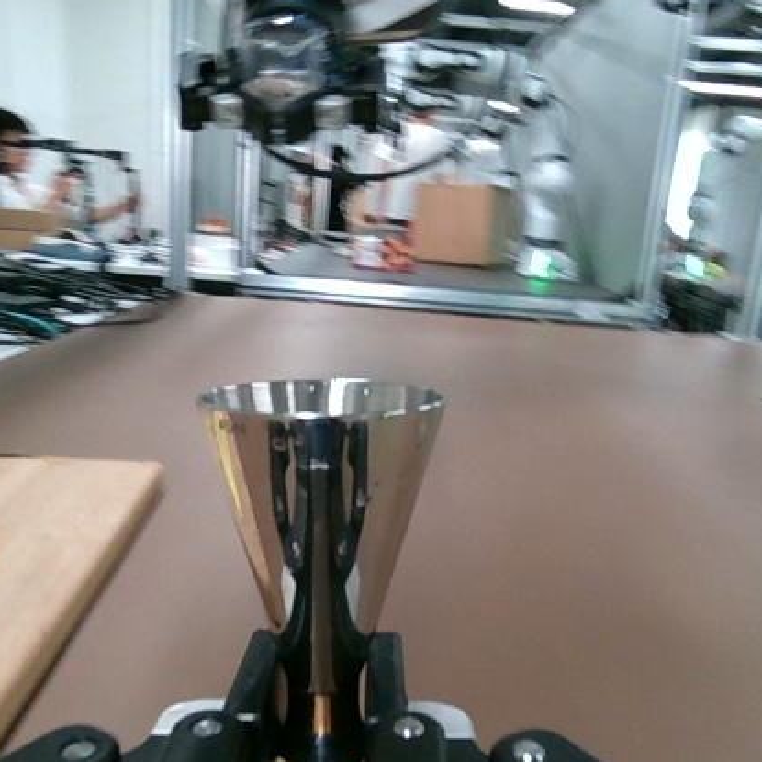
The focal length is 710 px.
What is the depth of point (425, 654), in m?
0.323
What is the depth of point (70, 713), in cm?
26.9
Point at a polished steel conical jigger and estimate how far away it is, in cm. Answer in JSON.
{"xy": [324, 459], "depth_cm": 11.1}
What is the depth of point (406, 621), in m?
0.350
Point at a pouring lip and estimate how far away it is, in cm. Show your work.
Location: (283, 397)
Edge pixels: (199, 398), (443, 398)
Apparent size = 443 − 199 = 244 px
Real size ≈ 4.6 cm
Depth = focal length × real size / apparent size = 710 × 4.6 / 244 = 13.4 cm
